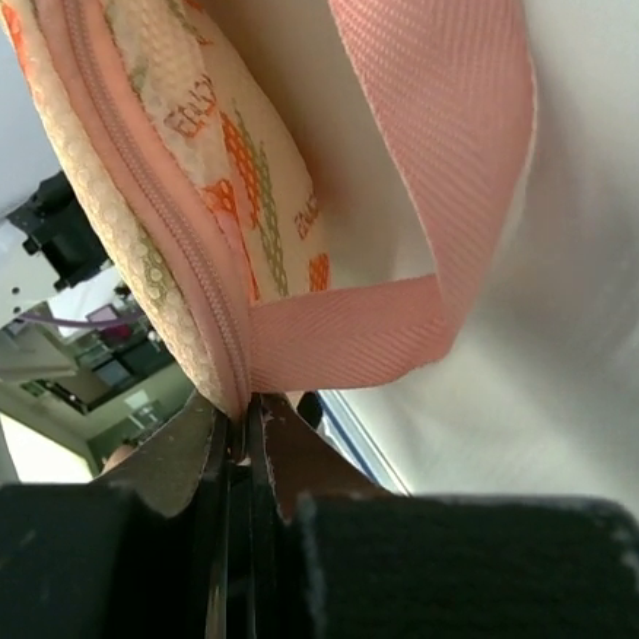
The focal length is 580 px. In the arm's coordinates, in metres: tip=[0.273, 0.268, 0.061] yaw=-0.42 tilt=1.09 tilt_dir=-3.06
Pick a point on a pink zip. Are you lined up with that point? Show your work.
Pink zip: pixel (164, 200)
Spot straight below the gripper: (404, 277)
Gap right in the picture: about -0.026 m
Gap up in the picture: about 0.056 m
Picture right, in the arm's axes = (cos(yaw), sin(yaw)) = (cos(-0.42), sin(-0.42)) = (0.913, -0.408)
Picture up, in the arm's axes = (-sin(yaw), cos(yaw)) = (0.408, 0.913)
Move = gap right * picture right + gap up * picture up = -0.026 * (0.913, -0.408) + 0.056 * (0.408, 0.913) = (-0.001, 0.062) m
New position = tip + move = (0.273, 0.268) + (-0.001, 0.062) = (0.272, 0.330) m
Length of the move = sqrt((-0.001)^2 + 0.062^2) = 0.062 m
Lined up (within 0.02 m)? 0.062 >= 0.02, so no
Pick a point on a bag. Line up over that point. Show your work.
Bag: pixel (184, 165)
Spot straight below the gripper: (404, 277)
Gap right in the picture: about -0.035 m
Gap up in the picture: about 0.047 m
Picture right, in the arm's axes = (cos(yaw), sin(yaw)) = (cos(-0.42), sin(-0.42)) = (0.913, -0.408)
Picture up, in the arm's axes = (-sin(yaw), cos(yaw)) = (0.408, 0.913)
Move = gap right * picture right + gap up * picture up = -0.035 * (0.913, -0.408) + 0.047 * (0.408, 0.913) = (-0.013, 0.057) m
New position = tip + move = (0.273, 0.268) + (-0.013, 0.057) = (0.260, 0.325) m
Length of the move = sqrt((-0.013)^2 + 0.057^2) = 0.058 m
Already lined up (within 0.02 m)? 0.058 >= 0.02, so no
